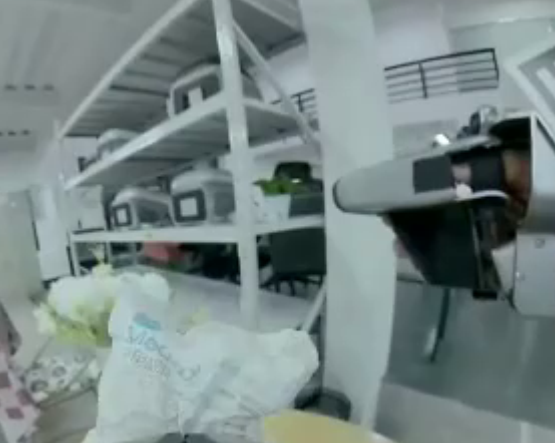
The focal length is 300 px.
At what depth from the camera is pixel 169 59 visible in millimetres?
1381

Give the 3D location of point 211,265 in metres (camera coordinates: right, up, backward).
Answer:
(-0.467, -0.314, -2.148)

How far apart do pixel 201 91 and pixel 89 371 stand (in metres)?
1.216

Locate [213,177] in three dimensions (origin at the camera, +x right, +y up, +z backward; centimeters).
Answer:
(-27.4, 20.0, -134.2)

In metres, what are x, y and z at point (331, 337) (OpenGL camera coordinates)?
(0.253, -0.492, -1.295)

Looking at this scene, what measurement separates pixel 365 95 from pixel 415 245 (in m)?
1.090

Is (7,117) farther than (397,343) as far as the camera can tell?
Yes

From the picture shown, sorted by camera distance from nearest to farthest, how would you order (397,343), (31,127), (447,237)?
(447,237)
(397,343)
(31,127)

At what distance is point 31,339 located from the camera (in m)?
2.113

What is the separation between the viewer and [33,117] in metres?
3.296

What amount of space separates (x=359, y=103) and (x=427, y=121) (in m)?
5.930

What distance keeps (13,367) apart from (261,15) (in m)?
1.632

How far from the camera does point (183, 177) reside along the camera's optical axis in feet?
4.574

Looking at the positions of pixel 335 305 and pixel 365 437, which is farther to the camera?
pixel 335 305

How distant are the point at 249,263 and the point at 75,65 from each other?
10.661ft

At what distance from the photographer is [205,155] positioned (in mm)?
1844

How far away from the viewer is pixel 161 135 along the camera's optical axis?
1.144m

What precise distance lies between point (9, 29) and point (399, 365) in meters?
3.643

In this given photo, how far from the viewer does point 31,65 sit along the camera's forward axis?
2365 millimetres

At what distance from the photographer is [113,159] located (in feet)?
4.634

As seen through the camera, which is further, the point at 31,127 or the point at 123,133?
the point at 31,127

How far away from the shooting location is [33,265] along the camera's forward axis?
3.578 meters

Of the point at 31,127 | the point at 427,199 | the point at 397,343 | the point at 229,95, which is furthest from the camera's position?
the point at 31,127
